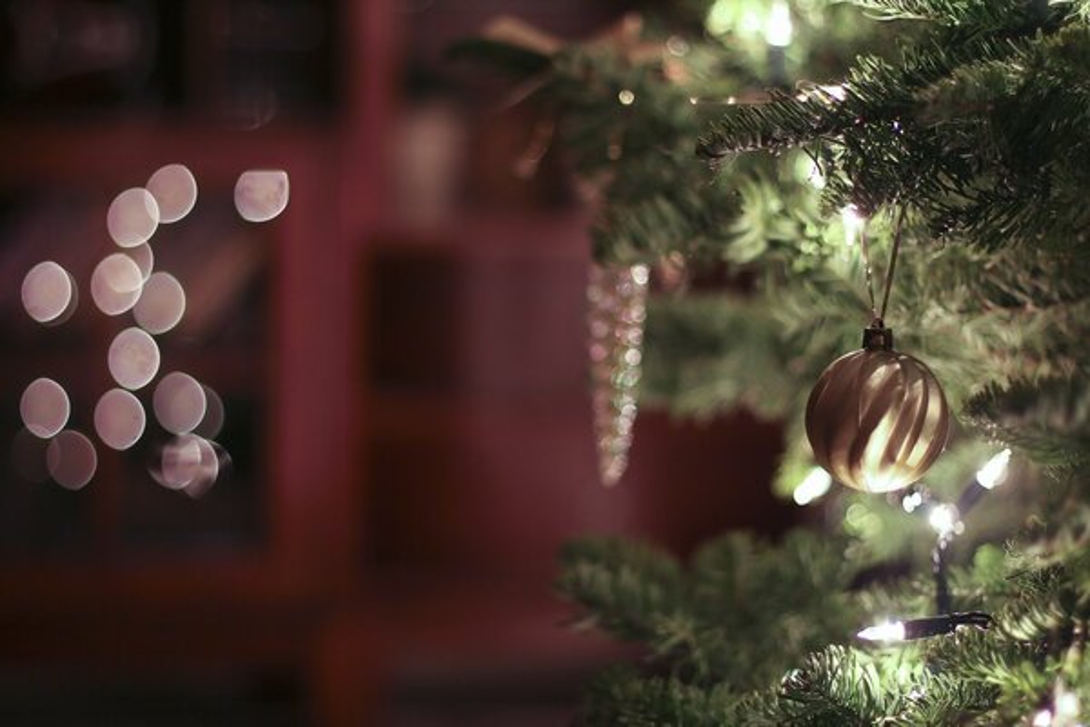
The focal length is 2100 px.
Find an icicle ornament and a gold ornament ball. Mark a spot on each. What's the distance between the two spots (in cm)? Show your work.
Icicle ornament: pixel (614, 360), depth ≈ 110.1 cm
Gold ornament ball: pixel (878, 417), depth ≈ 81.4 cm
Gap in the image plane ≈ 9.5 cm
Depth gap = 110.1 − 81.4 = 28.7 cm
Distance = √(gap in the image plane² + depth gap²) = √(9.5² + 28.7²) = 30.2 cm
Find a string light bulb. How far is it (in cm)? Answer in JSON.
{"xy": [925, 627], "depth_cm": 83.1}
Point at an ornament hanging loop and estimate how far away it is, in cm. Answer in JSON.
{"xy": [887, 282], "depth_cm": 86.2}
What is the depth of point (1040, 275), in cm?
86.0
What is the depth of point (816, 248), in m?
0.934
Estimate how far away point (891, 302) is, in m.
0.904
